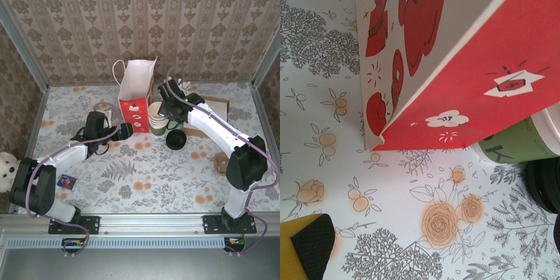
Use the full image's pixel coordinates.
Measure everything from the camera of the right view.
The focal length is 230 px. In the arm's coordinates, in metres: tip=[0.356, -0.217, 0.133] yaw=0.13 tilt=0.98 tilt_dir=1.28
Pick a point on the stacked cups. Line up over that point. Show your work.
Stacked cups: pixel (542, 140)
Where the gripper would land: (370, 231)
Gap right in the image ≈ 0.116 m
Gap up in the image ≈ 0.071 m
Image right, in the arm's axes = (cos(yaw), sin(yaw)) = (cos(0.13), sin(0.13)) = (0.992, 0.130)
Image up, in the arm's axes = (-sin(yaw), cos(yaw)) = (-0.130, 0.992)
Move = gap right · image right + gap up · image up = 0.116 · (0.992, 0.130) + 0.071 · (-0.130, 0.992) = (0.106, 0.086) m
Goal = tip + move = (0.356, -0.217) + (0.106, 0.086) = (0.462, -0.131) m
Length of the move = √(0.106² + 0.086²) = 0.136 m
Lined up to begin with (within 0.02 m)? 0.136 ≥ 0.02, so no
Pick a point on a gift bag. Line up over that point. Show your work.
Gift bag: pixel (530, 52)
Where the gripper would land: (370, 231)
Gap right in the image ≈ 0.020 m
Gap up in the image ≈ 0.066 m
Image right, in the arm's axes = (cos(yaw), sin(yaw)) = (cos(0.13), sin(0.13)) = (0.992, 0.130)
Image up, in the arm's axes = (-sin(yaw), cos(yaw)) = (-0.130, 0.992)
Move = gap right · image right + gap up · image up = 0.020 · (0.992, 0.130) + 0.066 · (-0.130, 0.992) = (0.011, 0.068) m
Goal = tip + move = (0.356, -0.217) + (0.011, 0.068) = (0.367, -0.149) m
Length of the move = √(0.011² + 0.068²) = 0.069 m
Lined up to begin with (within 0.02 m)? 0.069 ≥ 0.02, so no
